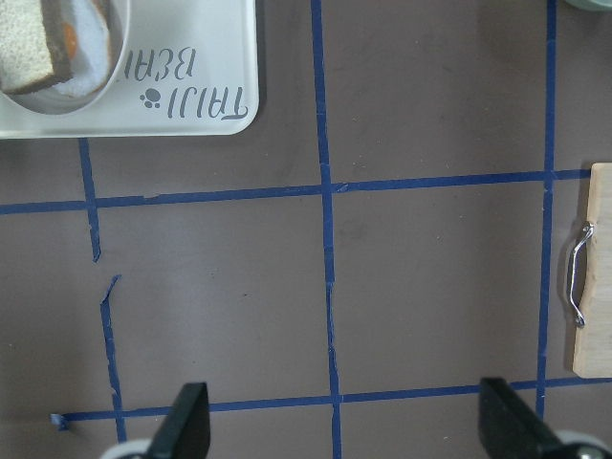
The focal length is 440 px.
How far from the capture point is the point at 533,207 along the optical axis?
1.557 feet

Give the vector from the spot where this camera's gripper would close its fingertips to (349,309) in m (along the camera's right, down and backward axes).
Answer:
(0.034, 0.030, -0.327)

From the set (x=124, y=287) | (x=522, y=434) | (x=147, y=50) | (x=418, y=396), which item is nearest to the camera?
(x=522, y=434)

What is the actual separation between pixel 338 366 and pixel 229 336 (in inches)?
4.96

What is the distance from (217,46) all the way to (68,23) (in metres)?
0.142

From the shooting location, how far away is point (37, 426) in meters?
0.497

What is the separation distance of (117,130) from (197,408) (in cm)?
38.4

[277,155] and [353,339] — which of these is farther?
[353,339]

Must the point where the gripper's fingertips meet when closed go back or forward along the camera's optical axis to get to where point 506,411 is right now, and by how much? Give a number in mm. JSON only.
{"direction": "back", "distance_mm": 36}

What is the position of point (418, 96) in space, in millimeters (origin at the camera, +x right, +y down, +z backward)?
(112, -136, -452)

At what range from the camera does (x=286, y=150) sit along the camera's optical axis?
1.499 feet

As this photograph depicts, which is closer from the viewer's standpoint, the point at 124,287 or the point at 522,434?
the point at 522,434

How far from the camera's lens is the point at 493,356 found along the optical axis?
50.1 centimetres

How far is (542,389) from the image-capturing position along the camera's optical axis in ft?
1.672

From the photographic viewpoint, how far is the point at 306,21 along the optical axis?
0.437 m

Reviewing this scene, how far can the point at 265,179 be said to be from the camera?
461mm

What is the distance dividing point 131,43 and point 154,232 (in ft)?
0.618

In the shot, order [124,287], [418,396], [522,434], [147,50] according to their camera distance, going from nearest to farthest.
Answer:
1. [522,434]
2. [147,50]
3. [124,287]
4. [418,396]

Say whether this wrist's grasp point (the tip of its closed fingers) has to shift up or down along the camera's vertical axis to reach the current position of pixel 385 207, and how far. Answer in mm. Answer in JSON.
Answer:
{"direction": "up", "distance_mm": 80}

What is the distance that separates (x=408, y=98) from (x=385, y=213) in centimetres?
12.0

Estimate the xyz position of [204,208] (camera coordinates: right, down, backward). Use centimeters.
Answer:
(-10.8, -2.1, -46.3)

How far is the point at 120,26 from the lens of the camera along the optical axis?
430 millimetres

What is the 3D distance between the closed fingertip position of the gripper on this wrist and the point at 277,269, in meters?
0.320

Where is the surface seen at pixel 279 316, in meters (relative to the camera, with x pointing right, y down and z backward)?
(-0.031, 0.096, -0.486)

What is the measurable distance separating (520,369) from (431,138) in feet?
0.925

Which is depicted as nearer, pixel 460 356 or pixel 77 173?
pixel 77 173

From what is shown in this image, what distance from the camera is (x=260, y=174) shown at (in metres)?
0.460
